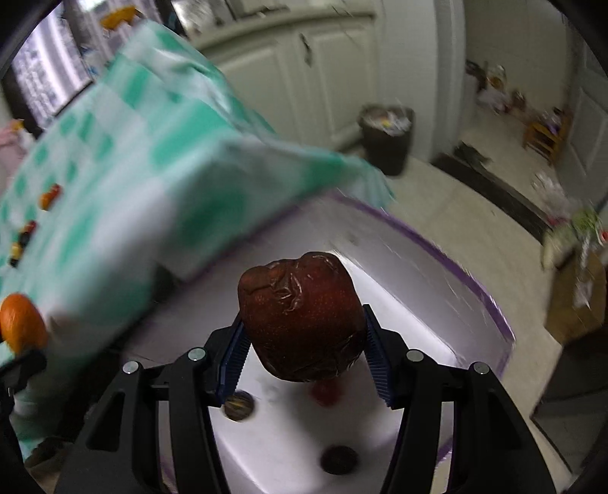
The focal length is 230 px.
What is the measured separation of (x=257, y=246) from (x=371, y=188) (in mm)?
180

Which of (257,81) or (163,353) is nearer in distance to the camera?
(163,353)

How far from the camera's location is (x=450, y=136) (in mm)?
954

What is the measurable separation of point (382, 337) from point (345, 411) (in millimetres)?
189

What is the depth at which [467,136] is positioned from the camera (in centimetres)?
110.0

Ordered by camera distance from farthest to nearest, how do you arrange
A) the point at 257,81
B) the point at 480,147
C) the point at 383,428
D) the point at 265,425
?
the point at 480,147 → the point at 257,81 → the point at 265,425 → the point at 383,428

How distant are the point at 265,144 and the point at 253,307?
109 millimetres

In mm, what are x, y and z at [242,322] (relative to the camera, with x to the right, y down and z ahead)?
(-29, 32, 101)

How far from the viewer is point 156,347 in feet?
0.724

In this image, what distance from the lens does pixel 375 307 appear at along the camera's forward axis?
27.7 centimetres

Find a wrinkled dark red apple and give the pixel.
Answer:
(300, 319)

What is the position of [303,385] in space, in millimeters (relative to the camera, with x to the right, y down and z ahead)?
(-2, 159, 243)

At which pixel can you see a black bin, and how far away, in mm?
(386, 137), 809 mm

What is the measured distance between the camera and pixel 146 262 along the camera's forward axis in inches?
4.96

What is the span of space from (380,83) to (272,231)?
3.478 ft

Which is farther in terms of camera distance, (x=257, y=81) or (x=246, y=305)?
(x=257, y=81)

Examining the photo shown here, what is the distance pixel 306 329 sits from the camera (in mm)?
88

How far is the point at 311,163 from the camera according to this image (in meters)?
0.195

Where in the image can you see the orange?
(21,323)

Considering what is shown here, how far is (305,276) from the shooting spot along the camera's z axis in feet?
0.314
